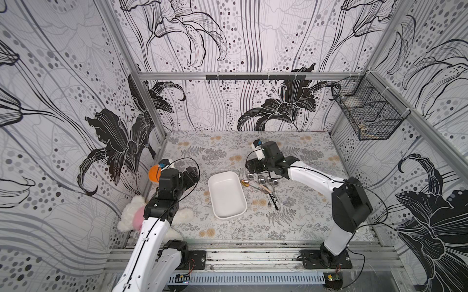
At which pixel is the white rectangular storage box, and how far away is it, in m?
(228, 195), 0.940 m
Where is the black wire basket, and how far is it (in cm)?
(368, 106), 91.1 cm
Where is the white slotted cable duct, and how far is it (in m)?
(287, 277), 0.716 m
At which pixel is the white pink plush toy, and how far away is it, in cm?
(134, 214), 77.8 cm
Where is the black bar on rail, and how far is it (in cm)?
(208, 77), 92.4 cm
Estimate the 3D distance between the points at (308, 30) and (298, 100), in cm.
38.0
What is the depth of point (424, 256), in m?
0.650
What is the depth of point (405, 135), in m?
0.732
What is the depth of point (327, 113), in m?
1.163
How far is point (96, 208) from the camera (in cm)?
70.6
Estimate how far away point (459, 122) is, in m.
0.556
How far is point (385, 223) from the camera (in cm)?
83.0
